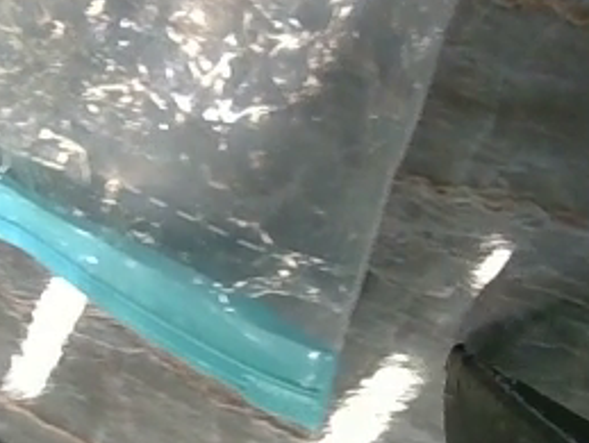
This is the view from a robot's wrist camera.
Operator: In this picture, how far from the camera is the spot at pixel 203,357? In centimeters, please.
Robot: 16.4cm
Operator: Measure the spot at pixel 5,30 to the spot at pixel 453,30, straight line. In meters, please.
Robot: 0.078m
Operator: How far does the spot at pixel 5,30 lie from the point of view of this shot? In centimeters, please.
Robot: 15.4cm
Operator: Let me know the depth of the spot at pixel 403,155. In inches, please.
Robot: 5.5in
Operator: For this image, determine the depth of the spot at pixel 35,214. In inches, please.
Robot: 6.6in
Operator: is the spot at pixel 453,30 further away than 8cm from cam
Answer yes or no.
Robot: yes
